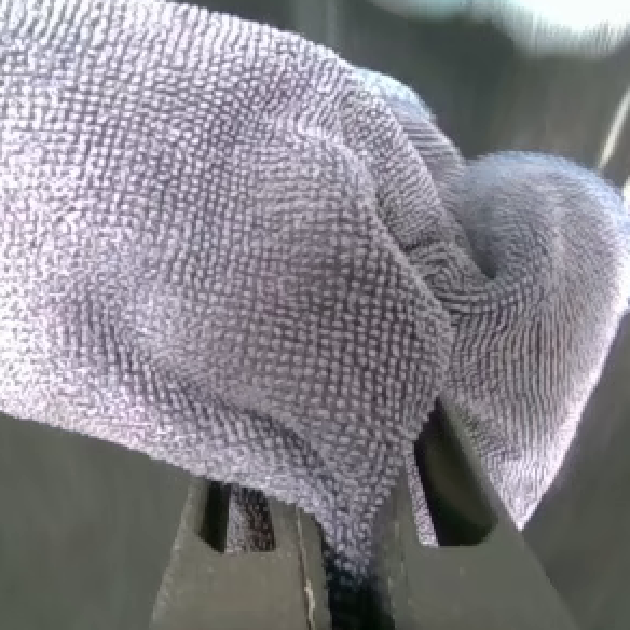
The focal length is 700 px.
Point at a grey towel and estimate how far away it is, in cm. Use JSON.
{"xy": [225, 253], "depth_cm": 7.9}
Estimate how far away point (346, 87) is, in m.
0.091
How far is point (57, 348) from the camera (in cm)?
8.2
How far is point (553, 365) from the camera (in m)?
0.113
